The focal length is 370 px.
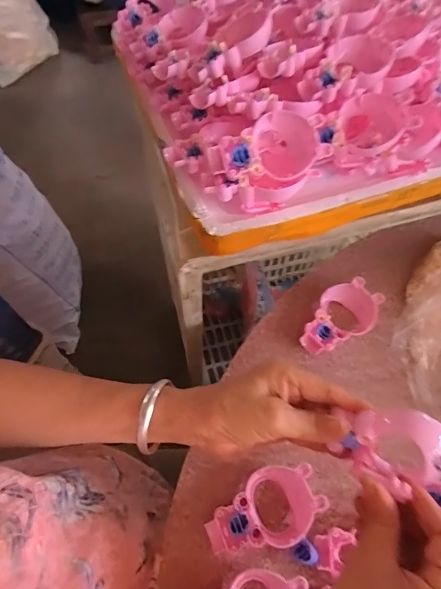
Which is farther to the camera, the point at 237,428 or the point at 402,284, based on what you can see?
the point at 402,284

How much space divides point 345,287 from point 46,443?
339mm

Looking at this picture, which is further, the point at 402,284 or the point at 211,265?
the point at 402,284

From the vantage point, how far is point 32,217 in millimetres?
1008

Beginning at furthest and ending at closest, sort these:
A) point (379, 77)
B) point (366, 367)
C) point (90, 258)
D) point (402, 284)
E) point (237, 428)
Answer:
1. point (90, 258)
2. point (402, 284)
3. point (366, 367)
4. point (379, 77)
5. point (237, 428)

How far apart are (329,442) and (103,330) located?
116.4cm

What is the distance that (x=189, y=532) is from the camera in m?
0.335

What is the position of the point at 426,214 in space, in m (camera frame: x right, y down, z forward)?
(0.225, -0.087, 0.408)

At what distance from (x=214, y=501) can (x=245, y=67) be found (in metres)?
0.425

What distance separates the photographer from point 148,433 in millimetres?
295

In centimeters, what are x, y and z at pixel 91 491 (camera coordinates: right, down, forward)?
(-12.3, 18.8, 35.7)

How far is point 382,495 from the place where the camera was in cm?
24.8

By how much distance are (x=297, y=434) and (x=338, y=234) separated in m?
0.214

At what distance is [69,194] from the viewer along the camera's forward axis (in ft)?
5.134

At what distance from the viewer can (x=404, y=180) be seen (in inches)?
14.39

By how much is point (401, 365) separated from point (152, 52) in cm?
45.3

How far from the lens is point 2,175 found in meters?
0.922

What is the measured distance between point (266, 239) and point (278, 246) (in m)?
0.024

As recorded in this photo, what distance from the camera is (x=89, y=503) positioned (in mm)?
335

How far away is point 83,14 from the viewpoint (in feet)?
5.478

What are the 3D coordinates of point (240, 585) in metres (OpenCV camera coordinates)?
(0.016, 0.239, 0.308)

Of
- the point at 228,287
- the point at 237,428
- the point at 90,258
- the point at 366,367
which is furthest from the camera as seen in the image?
the point at 90,258

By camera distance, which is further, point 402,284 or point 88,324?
point 88,324
